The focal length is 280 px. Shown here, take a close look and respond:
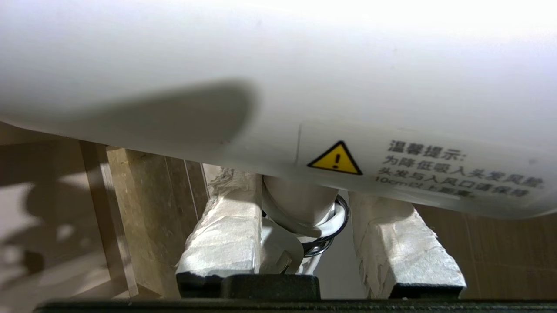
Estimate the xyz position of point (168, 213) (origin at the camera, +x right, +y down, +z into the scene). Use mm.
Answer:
(-270, 144, 694)

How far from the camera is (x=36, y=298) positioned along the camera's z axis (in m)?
0.59

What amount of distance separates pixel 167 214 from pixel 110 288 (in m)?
0.20

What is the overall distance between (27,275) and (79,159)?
0.26 m

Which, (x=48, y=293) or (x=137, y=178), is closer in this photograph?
(x=48, y=293)

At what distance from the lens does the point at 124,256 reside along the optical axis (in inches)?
24.50

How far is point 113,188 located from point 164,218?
0.15m

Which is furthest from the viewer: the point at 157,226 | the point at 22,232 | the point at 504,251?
the point at 504,251

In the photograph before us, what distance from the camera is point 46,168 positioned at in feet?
2.06

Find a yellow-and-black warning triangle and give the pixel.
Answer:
(334,158)

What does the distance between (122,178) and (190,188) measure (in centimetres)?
38.2

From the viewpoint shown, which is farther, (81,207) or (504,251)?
(504,251)

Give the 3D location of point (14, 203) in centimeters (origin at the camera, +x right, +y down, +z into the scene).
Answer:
(-54.7, 10.3, 58.3)

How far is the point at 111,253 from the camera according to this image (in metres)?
0.66

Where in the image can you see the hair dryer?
(278, 78)

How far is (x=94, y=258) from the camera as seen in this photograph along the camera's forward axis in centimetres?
67.6

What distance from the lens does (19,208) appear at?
588 millimetres

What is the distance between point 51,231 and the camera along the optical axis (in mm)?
622

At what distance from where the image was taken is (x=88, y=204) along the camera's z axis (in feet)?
2.23
